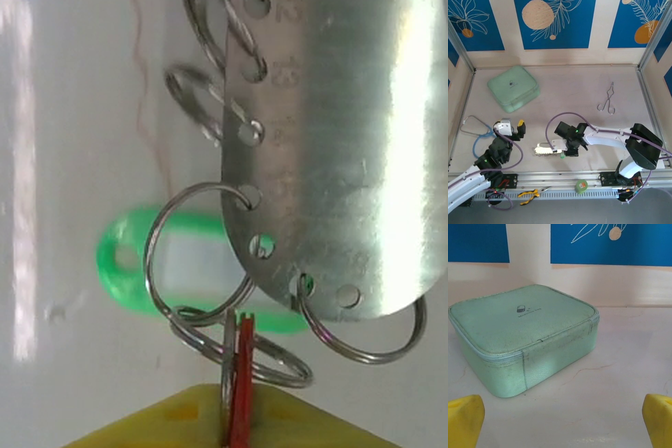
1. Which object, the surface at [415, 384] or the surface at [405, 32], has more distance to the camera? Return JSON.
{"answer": "surface at [415, 384]"}
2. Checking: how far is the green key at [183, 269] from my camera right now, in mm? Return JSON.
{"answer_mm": 112}
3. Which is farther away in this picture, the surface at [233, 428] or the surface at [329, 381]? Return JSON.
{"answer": "surface at [329, 381]"}
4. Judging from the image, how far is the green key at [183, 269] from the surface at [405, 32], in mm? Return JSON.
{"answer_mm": 61}
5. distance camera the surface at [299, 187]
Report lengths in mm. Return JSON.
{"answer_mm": 95}
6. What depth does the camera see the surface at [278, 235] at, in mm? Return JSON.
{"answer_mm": 98}
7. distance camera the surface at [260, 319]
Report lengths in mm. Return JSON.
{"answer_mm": 112}
